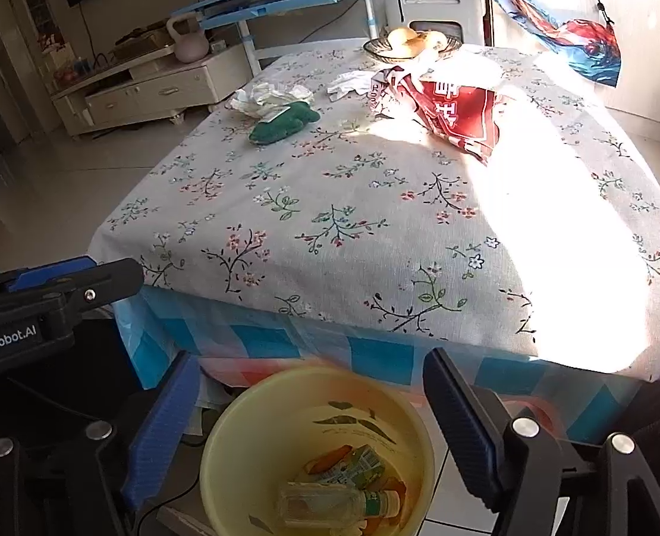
the spot at pixel <159, 274> observed depth: 0.278 meters
the spot at pixel <397, 3> observed depth: 1.032 meters
the spot at pixel <339, 244> observed depth: 0.223 meters
the spot at pixel <607, 263> observed depth: 0.170 meters
the spot at pixel <58, 21> observed depth: 1.760 meters
